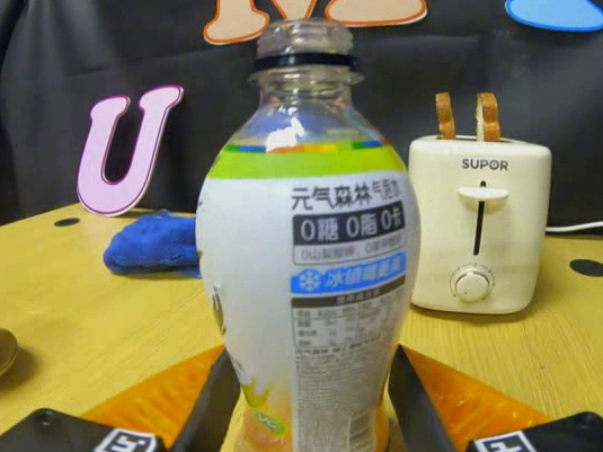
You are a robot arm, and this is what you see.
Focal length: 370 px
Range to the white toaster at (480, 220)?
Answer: From where the picture was taken, the white toaster at (480, 220) is about 26.2 cm away.
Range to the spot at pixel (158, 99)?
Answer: From where the picture was taken, the spot at pixel (158, 99) is about 73.3 cm away.
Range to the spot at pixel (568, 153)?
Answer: From where the picture was taken, the spot at pixel (568, 153) is about 48.8 cm away.
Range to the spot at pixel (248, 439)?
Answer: From where the picture was taken, the spot at pixel (248, 439) is about 13.3 cm away.
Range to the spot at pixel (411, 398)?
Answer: From where the picture was taken, the spot at pixel (411, 398) is about 10.9 cm away.
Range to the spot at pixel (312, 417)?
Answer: From where the picture was taken, the spot at pixel (312, 417) is about 10.5 cm away.
